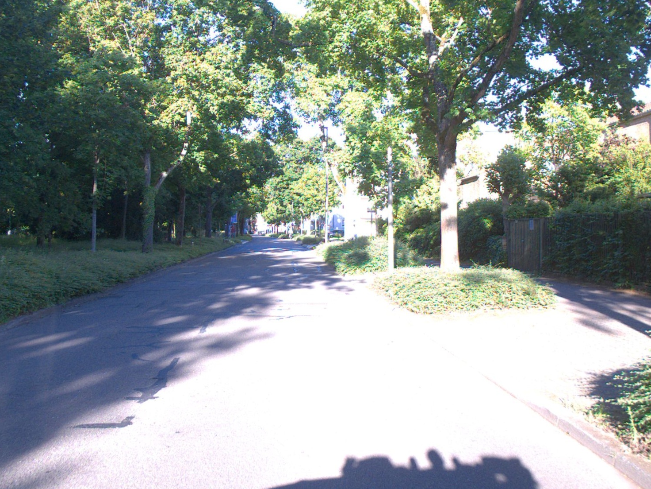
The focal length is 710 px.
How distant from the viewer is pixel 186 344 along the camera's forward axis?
10032mm

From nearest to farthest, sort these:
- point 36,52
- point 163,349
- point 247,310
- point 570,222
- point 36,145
point 163,349, point 247,310, point 36,52, point 570,222, point 36,145

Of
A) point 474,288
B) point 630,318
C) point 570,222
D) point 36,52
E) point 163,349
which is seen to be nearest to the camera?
point 163,349

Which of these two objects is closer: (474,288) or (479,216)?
(474,288)

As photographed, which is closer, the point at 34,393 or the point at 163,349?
the point at 34,393

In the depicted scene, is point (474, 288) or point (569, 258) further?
point (569, 258)

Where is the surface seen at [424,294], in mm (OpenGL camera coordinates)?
(1904, -922, -13841)

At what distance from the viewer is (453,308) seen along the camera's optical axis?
42.8 feet

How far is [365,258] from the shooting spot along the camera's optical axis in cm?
2532

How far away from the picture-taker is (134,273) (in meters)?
23.6

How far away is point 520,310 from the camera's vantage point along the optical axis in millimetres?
13042

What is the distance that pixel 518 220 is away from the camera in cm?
2419

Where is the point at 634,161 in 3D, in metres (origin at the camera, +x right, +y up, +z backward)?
(11.06, 2.84, -25.84)

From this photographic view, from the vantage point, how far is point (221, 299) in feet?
53.4

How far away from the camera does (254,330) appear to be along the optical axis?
37.9 ft

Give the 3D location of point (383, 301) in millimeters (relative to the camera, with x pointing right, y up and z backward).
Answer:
(1303, -1233, -16179)

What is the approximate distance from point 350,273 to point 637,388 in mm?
19478

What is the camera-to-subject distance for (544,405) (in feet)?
21.1

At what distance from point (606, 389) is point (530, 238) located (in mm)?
16496

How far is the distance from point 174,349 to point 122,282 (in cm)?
1217

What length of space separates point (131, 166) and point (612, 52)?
25504 mm

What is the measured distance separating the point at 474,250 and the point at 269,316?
1703 cm

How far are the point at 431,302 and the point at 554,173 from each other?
1607 cm
